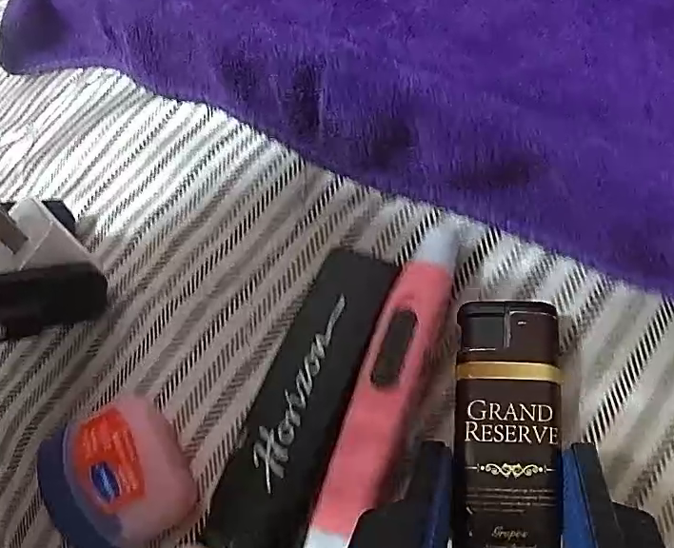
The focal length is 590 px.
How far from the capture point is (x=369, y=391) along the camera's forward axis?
0.120 meters

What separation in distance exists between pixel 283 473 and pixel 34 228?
0.104 metres

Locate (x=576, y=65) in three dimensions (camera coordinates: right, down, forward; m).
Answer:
(0.070, -0.066, 0.161)

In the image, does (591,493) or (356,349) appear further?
(356,349)

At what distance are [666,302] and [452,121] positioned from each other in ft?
0.220

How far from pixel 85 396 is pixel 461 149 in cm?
12.3

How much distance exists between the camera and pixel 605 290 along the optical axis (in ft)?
0.426

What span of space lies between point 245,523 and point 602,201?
10.2cm

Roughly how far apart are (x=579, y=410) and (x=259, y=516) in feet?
0.245

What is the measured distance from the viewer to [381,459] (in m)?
0.114

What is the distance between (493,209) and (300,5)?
0.409 ft

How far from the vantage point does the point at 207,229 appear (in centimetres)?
17.3

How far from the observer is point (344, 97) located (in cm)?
14.2

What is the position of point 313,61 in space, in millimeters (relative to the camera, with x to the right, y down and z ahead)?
(-8, -53, 142)

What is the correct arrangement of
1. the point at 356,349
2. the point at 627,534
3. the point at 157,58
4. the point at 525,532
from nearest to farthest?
the point at 627,534, the point at 525,532, the point at 356,349, the point at 157,58

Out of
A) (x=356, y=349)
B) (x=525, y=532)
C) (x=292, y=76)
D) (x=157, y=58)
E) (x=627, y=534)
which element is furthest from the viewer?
(x=157, y=58)

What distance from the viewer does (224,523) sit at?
0.392 ft

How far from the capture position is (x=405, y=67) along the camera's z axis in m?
0.130

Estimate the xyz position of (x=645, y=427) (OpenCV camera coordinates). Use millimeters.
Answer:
(67, 34, 113)

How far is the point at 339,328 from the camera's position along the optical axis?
0.440 feet

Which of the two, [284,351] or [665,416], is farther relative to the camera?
[284,351]

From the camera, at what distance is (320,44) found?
142 mm

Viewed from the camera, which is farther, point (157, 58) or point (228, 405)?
point (157, 58)
